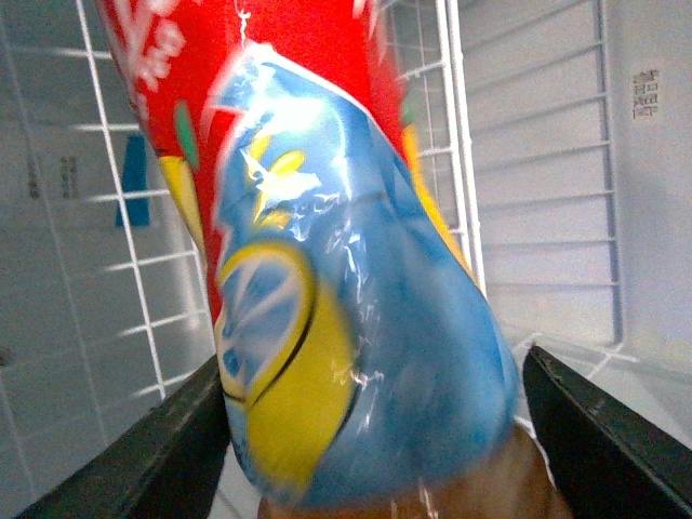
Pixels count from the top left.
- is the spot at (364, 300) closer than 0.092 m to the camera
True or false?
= true
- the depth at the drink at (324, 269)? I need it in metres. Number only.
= 0.071
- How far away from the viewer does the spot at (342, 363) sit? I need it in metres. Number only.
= 0.069
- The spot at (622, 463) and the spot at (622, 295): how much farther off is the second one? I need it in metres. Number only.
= 0.284
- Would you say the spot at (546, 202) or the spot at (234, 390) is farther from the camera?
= spot at (546, 202)
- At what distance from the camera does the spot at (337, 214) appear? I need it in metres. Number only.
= 0.072
